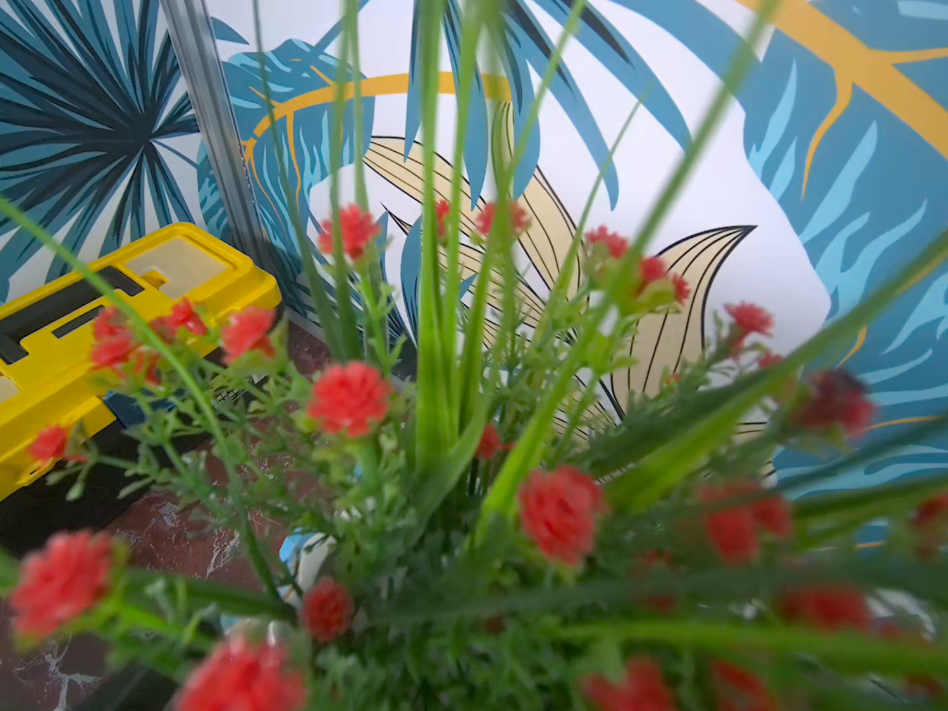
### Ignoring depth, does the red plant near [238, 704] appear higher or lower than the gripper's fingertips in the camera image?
Lower.

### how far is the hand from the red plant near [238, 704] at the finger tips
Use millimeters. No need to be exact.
About 53 millimetres.

